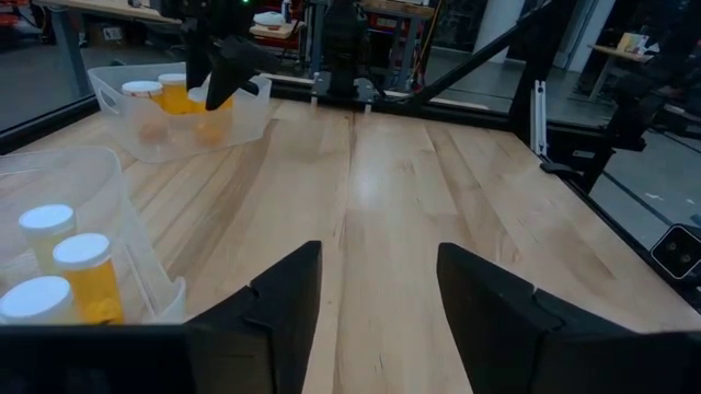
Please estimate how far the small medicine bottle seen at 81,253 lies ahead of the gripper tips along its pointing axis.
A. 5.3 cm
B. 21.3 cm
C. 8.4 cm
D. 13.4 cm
C. 8.4 cm
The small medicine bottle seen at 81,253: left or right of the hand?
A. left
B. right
A. left
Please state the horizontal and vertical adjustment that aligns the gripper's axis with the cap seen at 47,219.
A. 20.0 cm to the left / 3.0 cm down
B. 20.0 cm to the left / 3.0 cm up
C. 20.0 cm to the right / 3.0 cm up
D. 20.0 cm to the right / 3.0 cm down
A. 20.0 cm to the left / 3.0 cm down
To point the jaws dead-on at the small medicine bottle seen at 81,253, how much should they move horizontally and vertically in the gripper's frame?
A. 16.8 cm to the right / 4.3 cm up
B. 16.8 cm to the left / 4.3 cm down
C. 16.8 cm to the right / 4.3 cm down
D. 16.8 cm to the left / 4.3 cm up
B. 16.8 cm to the left / 4.3 cm down
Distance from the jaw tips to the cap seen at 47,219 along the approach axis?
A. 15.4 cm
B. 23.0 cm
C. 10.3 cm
C. 10.3 cm
